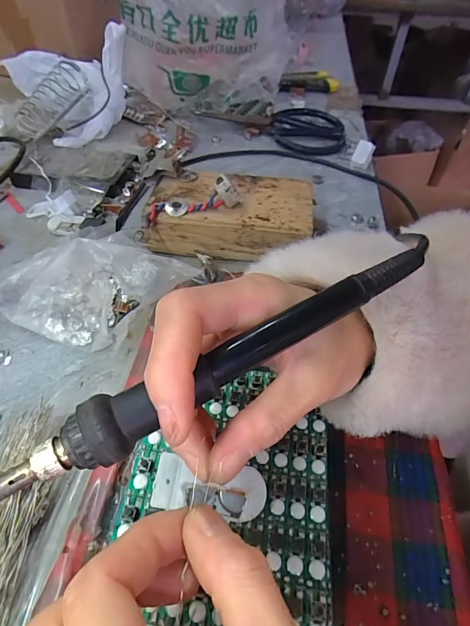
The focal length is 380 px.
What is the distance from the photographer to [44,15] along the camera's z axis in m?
0.548

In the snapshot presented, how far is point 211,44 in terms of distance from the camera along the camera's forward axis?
434 millimetres

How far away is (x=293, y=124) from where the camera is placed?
1.665 ft

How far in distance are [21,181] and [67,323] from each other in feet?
0.718

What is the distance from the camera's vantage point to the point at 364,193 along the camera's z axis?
422mm

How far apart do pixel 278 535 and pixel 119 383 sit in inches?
5.51

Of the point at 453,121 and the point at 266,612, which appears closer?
the point at 266,612

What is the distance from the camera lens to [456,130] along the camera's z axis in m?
1.540

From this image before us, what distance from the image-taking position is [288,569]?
16.3 centimetres

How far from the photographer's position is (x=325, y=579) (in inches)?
6.34

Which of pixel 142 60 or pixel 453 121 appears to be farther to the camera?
pixel 453 121

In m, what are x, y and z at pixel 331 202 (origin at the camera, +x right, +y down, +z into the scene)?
(0.104, -0.119, 0.408)

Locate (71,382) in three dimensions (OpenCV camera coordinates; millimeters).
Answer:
(-110, 47, 253)

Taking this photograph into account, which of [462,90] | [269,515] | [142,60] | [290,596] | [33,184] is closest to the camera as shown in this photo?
[290,596]

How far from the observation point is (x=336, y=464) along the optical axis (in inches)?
8.67

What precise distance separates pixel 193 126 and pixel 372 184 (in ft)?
0.811

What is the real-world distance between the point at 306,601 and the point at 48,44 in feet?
2.494

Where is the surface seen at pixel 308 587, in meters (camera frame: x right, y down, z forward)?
(0.031, 0.115, 0.158)

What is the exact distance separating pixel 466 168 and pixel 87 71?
1.721m

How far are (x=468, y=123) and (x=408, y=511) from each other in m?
1.769

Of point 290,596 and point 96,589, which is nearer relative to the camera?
point 96,589

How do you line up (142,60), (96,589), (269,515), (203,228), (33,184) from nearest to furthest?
(96,589) → (269,515) → (203,228) → (33,184) → (142,60)

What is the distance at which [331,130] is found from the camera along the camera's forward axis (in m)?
0.508
